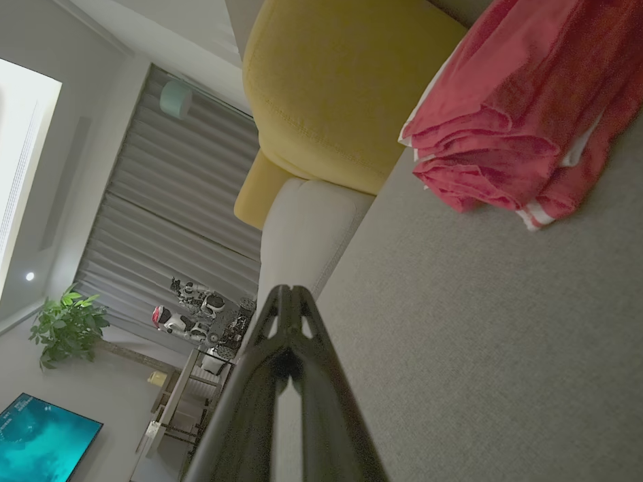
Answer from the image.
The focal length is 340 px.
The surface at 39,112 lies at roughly 249 cm from the camera.
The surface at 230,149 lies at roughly 369 cm from the camera.
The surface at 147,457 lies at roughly 206 cm from the camera.
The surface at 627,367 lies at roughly 15 cm from the camera.
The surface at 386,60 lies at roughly 60 cm from the camera.
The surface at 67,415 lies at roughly 242 cm from the camera.
